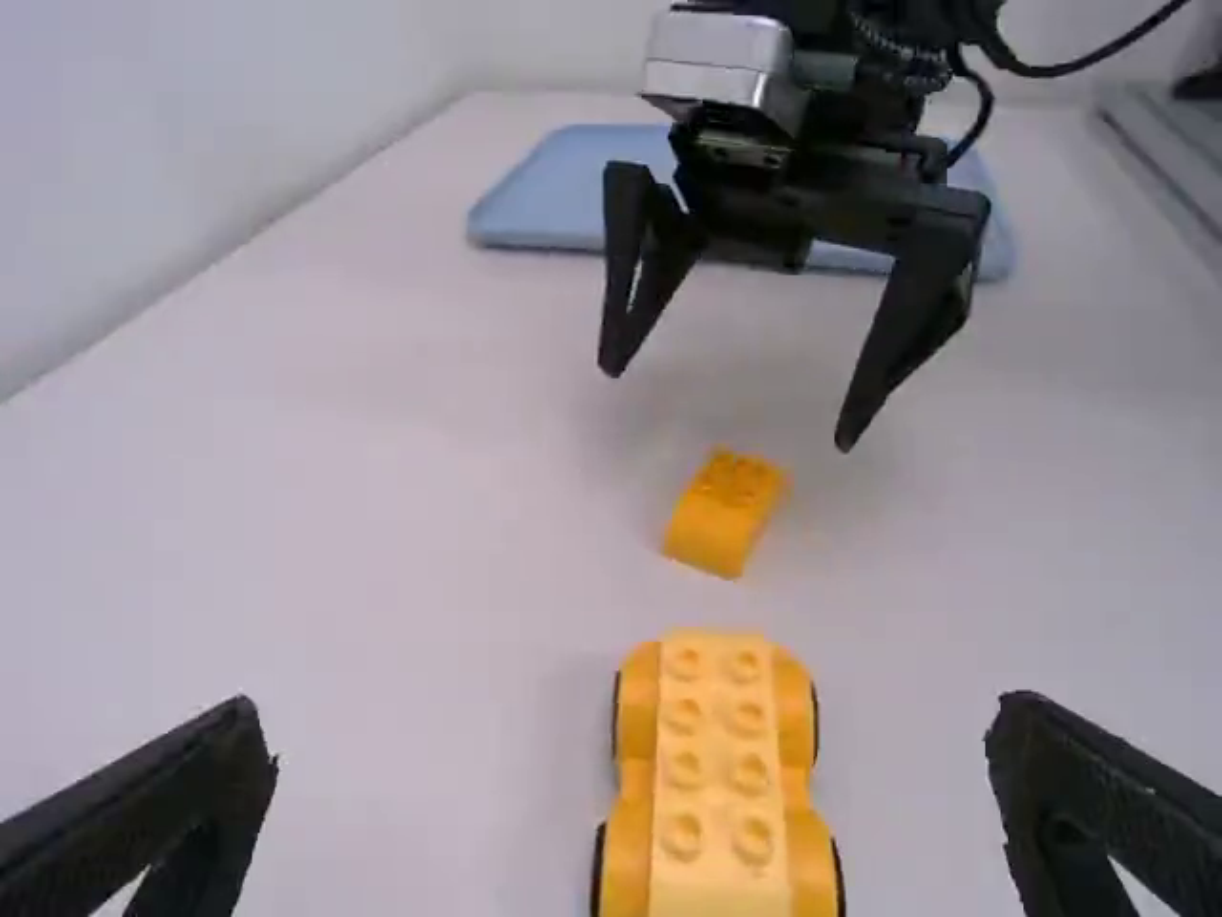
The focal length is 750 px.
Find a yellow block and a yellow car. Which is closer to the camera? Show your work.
Yellow block: pixel (732, 497), depth: about 28.9 cm
Yellow car: pixel (715, 831), depth: about 17.5 cm
Depths: 17.5 < 28.9
Closer: yellow car
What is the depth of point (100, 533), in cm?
31.5
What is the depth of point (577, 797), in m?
0.221
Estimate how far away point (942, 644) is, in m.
0.261
